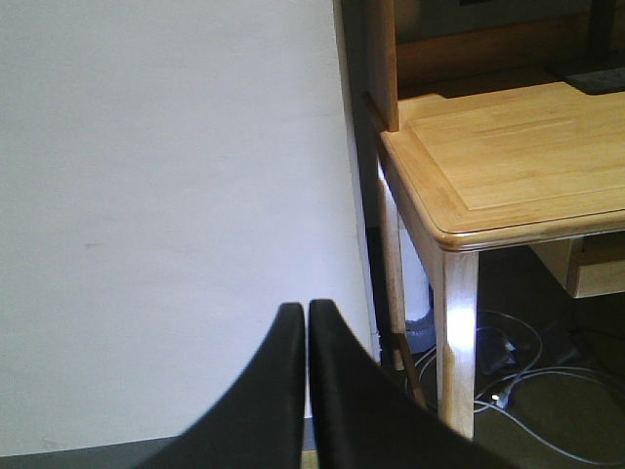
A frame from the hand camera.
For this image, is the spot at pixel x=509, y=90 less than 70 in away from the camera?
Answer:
Yes.
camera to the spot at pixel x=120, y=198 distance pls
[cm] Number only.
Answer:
77.0
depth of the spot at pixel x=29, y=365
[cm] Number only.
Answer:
92.0
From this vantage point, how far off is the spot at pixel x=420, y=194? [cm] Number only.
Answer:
57.1
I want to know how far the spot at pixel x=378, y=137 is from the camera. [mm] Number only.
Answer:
775
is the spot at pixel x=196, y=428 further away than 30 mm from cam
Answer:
Yes.
